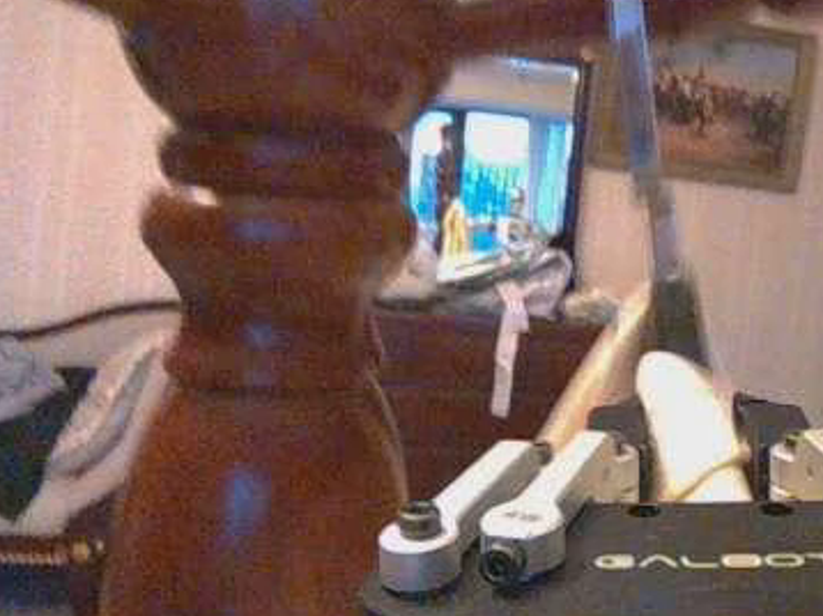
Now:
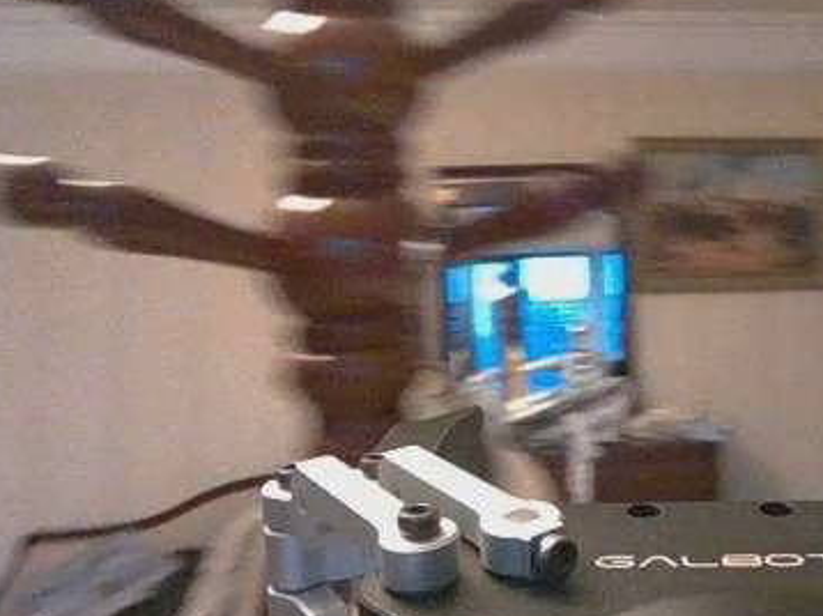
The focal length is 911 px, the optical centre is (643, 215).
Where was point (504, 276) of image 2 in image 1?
[448, 129]
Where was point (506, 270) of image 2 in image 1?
[451, 122]
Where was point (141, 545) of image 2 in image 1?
[24, 355]
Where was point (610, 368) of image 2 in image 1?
[546, 240]
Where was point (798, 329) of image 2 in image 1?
[750, 229]
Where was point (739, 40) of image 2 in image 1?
out of view
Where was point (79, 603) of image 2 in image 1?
out of view
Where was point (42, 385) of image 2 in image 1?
out of view
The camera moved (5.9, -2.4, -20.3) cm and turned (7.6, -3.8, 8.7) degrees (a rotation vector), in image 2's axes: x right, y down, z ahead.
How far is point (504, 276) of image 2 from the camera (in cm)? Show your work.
Same point in image 1: (448, 129)
Lens distortion: small
Without the rotation = (448, 129) rotated by (-7.6, 3.8, -8.7) degrees = (509, 276)
Parallax in x = 509 - 504 = 5 px, too small to triangulate
Depth by eye ≈ 344.3 cm
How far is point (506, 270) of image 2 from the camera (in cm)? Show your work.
Same point in image 1: (451, 122)
Lens distortion: small
Without the rotation = (451, 122) rotated by (-7.6, 3.8, -8.7) degrees = (511, 268)
Parallax in x = 511 - 506 = 5 px, too small to triangulate
Depth by eye ≈ 342.1 cm
